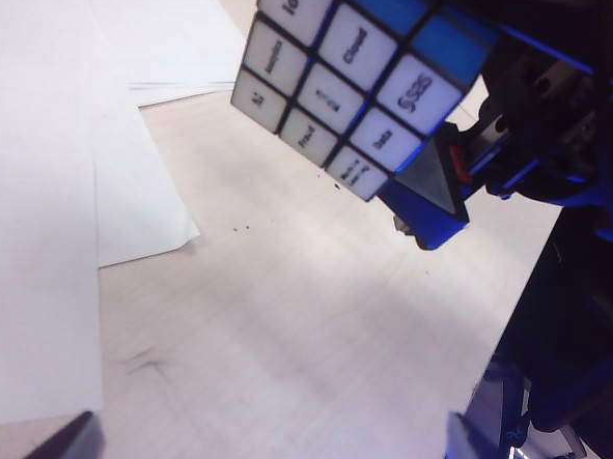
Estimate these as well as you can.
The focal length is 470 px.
The spot at [56, 374] is how far from the camera?
=> Around 18.6 centimeters.
The spot at [390, 171] is how far from the camera?
=> Around 14.3 centimeters.
The spot at [145, 337] is how far from the camera?
=> Around 20.9 centimeters.
The spot at [253, 66] is how far from the camera?
=> Around 13.9 centimeters.
